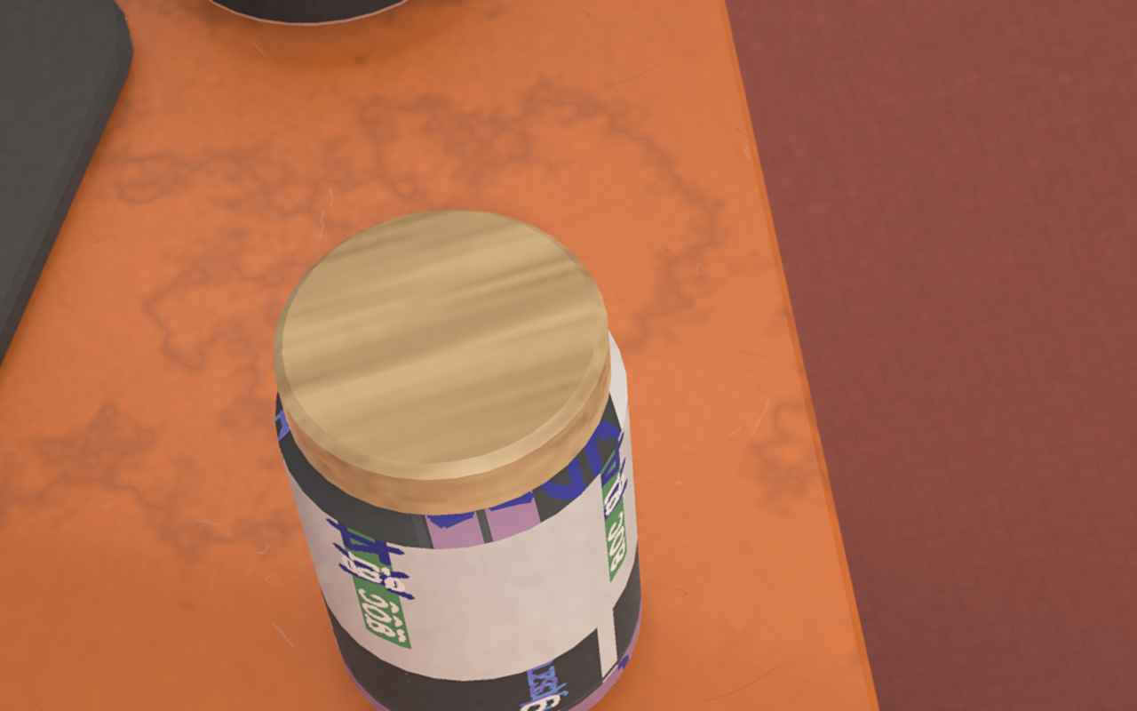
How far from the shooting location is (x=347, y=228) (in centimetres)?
54.4

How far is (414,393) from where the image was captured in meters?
0.388

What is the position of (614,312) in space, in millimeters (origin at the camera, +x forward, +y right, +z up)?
(524, 11, 10)

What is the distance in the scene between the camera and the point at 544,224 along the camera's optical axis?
0.541 metres

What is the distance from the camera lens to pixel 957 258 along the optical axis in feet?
4.351

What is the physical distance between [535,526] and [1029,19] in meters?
1.111

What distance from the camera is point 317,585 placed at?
0.485 m

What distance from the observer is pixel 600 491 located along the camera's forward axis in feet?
1.324

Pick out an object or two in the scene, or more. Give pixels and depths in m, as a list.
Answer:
- jar [463,464]: 0.379 m

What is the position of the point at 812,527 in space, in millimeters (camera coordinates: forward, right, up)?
(486, 52, -37)

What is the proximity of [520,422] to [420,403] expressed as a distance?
0.018 meters

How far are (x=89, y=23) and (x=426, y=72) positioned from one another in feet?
0.286

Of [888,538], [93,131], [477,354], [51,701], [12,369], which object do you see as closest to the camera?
[477,354]

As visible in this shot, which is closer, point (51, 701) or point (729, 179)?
point (51, 701)

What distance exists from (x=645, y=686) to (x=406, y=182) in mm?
150

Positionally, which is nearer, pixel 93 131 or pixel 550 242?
pixel 550 242

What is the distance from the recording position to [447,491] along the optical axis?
38.2 cm

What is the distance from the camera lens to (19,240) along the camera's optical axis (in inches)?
21.05
